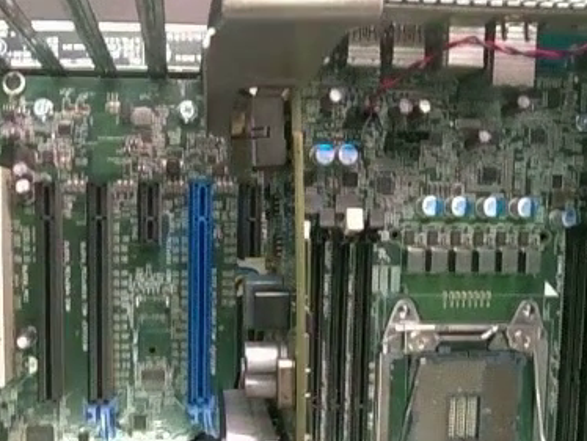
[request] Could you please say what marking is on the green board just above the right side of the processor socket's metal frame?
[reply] A small white triangle
[request] Judge whether the motherboard near (x=134, y=358) lies more than 33 cm away from the camera. Return JSON.
[reply] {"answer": false}
[request] What's the distance to the CPU socket near (x=468, y=407) from the camera position? Measure in cm. Return JSON.
[reply] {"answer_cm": 27.4}
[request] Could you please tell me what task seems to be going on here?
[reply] Computer assembly or repair
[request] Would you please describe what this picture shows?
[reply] The picture shows the inside of a computer, with a green circuit board holding long black slots, a blue slot, small capacitors and a square processor socket in a metal frame.
[request] Could you estimate how far the spot near (x=262, y=429) is from the camera? Measure in cm. Return JSON.
[reply] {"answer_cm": 12.6}
